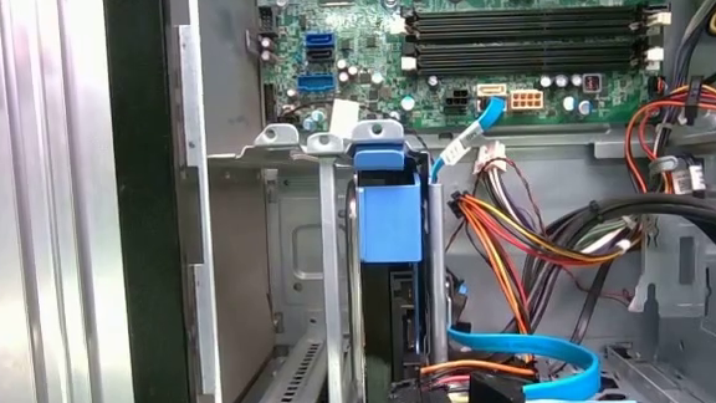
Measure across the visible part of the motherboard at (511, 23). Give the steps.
Real span ≈ 23.9 cm
Edges: (259, 23), (666, 23)
Apparent span = 666 - 259 = 407 px
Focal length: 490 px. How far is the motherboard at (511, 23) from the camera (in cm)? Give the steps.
Depth = focal length · real span / apparent span = 490 · 23.9 / 407 = 28.8 cm
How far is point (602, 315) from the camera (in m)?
0.327
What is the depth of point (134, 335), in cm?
15.8
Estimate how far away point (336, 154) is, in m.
0.168
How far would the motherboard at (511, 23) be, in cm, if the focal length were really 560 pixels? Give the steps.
Depth = focal length · real span / apparent span = 560 · 23.9 / 407 = 32.9 cm
